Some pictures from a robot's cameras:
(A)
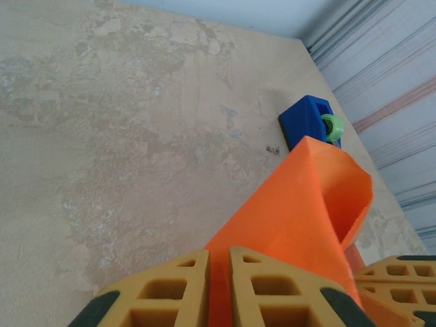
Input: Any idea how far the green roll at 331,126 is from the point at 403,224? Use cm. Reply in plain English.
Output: The actual distance between the green roll at 331,126 and the point at 403,224 is close to 31.8cm.
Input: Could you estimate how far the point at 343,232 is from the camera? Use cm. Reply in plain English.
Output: The range from the camera to the point at 343,232 is 13.3cm.
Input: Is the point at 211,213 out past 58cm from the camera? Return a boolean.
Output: false
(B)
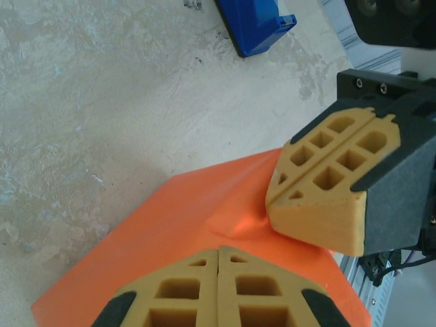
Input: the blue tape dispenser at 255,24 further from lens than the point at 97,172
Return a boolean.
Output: true
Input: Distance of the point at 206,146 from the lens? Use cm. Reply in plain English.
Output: Measured from the camera, the point at 206,146 is 30.4cm away.
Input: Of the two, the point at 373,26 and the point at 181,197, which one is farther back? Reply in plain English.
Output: For the point at 373,26 versus the point at 181,197, the deeper object is the point at 181,197.
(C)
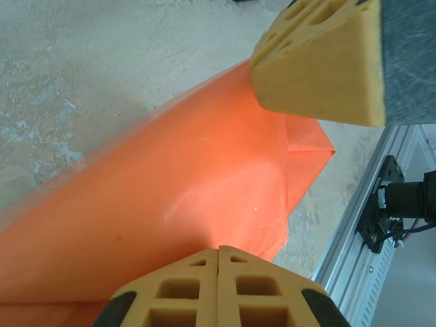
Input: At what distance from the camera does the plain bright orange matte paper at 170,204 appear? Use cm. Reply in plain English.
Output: Seen from the camera, the plain bright orange matte paper at 170,204 lies at a depth of 8.1cm.
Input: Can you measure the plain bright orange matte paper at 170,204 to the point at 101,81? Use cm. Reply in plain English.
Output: The plain bright orange matte paper at 170,204 and the point at 101,81 are 19.1cm apart.
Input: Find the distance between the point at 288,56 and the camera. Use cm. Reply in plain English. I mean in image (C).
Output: The point at 288,56 appears at a camera distance of 7.8cm.
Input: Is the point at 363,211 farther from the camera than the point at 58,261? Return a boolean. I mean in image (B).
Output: false
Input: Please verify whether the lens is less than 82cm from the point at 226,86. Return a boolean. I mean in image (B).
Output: true
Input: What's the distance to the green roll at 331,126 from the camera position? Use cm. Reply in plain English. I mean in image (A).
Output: The estimated depth of the green roll at 331,126 from the camera is 40.5cm.
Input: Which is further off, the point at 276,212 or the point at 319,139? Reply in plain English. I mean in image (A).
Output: Given the point at 276,212 and the point at 319,139, the farther one from the lens is the point at 319,139.
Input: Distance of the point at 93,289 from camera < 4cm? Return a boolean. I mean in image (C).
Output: false
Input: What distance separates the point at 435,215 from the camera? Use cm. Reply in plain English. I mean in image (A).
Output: The distance from the camera to the point at 435,215 comes out to 60.9cm.
